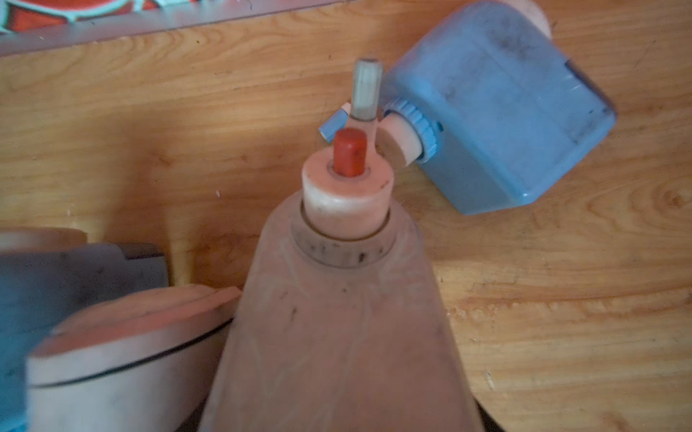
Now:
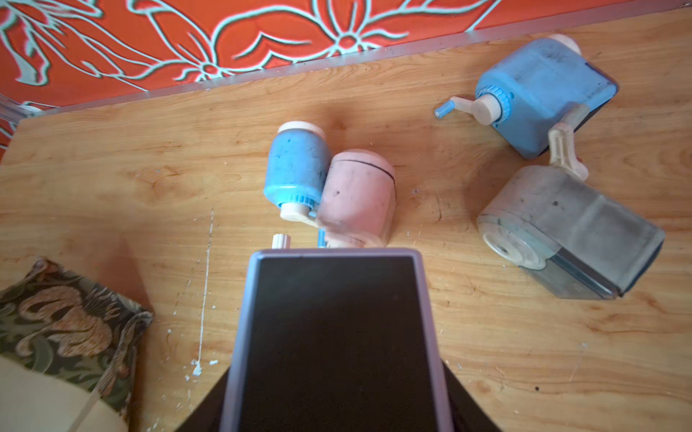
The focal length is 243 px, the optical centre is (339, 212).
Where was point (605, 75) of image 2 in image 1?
[598, 91]
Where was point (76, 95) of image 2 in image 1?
out of view
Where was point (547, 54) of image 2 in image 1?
[500, 41]
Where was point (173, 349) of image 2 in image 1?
out of view
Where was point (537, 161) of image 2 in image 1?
[480, 220]
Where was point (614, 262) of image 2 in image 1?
out of view
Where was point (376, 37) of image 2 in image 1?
out of view
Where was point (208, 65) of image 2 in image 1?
out of view
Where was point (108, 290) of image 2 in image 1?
out of view
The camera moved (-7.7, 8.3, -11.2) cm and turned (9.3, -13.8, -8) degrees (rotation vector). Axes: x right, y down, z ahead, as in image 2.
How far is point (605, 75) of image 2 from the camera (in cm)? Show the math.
Match in image 1: (598, 91)
Lens distortion: small, but non-square pixels can throw off triangulation
Estimated depth: about 18.5 cm
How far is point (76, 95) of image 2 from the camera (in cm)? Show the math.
Match in image 1: out of view, so can't triangulate
Estimated depth: about 47.9 cm
